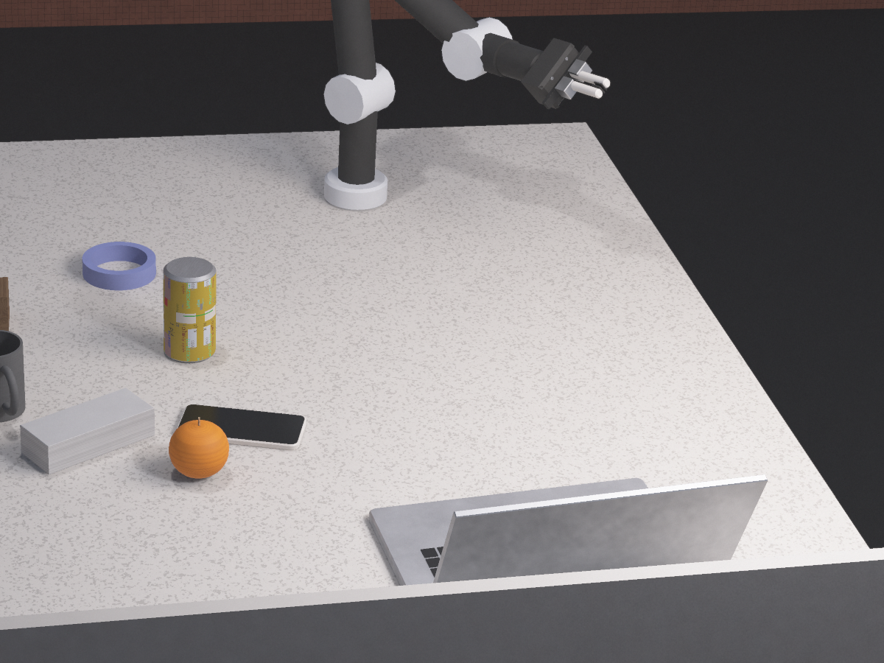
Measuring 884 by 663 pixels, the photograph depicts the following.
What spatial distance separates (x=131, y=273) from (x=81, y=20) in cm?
343.8

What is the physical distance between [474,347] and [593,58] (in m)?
3.486

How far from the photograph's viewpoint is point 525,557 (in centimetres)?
225.9

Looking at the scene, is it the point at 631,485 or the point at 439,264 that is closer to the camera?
the point at 631,485

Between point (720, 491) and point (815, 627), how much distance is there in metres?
0.167

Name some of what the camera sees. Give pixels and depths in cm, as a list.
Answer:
- phone [251,426]: 266.1 cm
- laptop [566,529]: 223.6 cm

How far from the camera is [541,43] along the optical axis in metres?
6.337

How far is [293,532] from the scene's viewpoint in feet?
8.136

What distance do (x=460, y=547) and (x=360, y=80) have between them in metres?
1.096

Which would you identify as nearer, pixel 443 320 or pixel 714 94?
pixel 443 320

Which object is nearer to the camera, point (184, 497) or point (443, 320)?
point (184, 497)

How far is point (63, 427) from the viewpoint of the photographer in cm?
257.6

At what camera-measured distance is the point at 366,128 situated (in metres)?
3.178

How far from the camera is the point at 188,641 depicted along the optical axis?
82.09 inches

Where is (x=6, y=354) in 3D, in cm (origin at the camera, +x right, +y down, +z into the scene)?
(-51.5, 2.7, 261.6)

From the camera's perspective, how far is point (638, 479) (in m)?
2.596

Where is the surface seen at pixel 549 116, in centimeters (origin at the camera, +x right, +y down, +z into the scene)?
(28.7, -57.2, 587.1)

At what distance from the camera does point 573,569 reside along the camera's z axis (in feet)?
7.554
